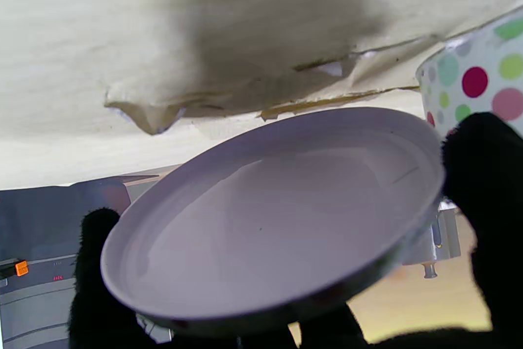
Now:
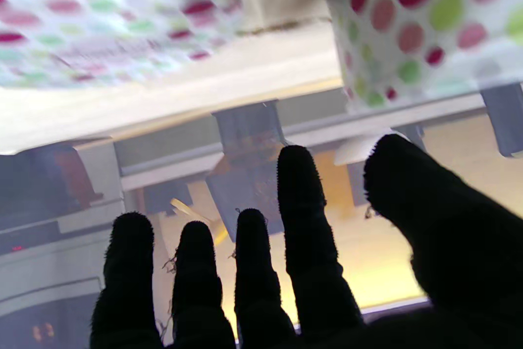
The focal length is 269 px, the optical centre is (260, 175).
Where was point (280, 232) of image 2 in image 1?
hidden
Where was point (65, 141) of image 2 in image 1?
[116, 176]
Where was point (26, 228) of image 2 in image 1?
[69, 258]
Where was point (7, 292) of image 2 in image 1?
[41, 322]
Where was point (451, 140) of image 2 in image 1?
hidden
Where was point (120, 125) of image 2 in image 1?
[168, 165]
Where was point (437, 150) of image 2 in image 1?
hidden
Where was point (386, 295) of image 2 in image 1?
out of view
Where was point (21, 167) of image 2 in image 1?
[73, 198]
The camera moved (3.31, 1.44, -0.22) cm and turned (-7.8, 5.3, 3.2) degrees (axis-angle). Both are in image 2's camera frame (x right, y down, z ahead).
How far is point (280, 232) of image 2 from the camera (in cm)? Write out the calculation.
In image 1: hidden, so can't triangulate
Depth by eye ≈ 51.7 cm
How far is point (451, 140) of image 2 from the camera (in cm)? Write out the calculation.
In image 1: hidden, so can't triangulate
Depth by eye ≈ 51.3 cm
